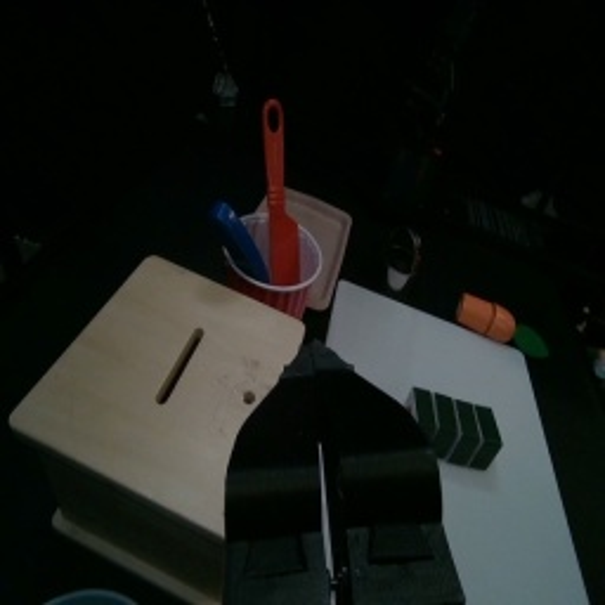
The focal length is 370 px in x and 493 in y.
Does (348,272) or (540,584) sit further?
(348,272)

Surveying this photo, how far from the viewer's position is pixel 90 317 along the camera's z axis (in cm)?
41.4

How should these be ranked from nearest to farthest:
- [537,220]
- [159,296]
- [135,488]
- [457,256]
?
[135,488] → [159,296] → [457,256] → [537,220]

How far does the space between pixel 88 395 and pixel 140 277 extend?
95mm

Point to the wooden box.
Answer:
(166, 391)

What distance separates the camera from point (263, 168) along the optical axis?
2.352 ft

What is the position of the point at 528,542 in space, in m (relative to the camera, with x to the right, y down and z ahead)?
(0.220, 0.171, 0.353)

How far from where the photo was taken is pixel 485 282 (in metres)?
0.63

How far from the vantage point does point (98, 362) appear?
25.0 centimetres

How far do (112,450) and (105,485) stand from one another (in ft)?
0.07

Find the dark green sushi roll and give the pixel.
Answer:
[457, 426]

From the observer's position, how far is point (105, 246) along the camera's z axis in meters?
0.49

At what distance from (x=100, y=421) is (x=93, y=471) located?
2.4 centimetres

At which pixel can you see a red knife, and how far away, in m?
(275,166), 0.366 m

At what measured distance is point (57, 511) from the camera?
28.6 cm

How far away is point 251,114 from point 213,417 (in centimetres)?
75.0

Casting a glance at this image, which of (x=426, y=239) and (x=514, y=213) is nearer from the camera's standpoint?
(x=426, y=239)

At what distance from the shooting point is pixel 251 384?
0.27 metres

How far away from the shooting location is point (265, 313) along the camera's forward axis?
311mm

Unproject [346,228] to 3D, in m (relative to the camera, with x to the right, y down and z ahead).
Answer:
(0.073, -0.104, 0.624)
